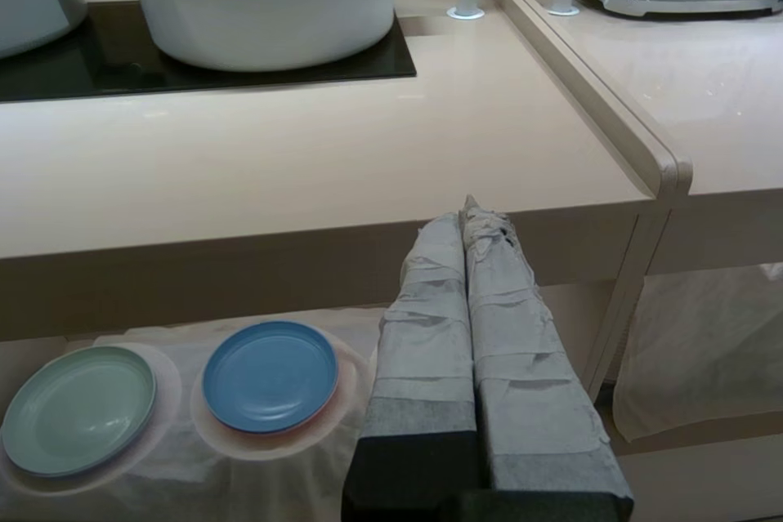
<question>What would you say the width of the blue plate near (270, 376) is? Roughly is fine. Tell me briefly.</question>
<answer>To fit around the blue plate near (270, 376), the fingers should spread 19 centimeters.</answer>
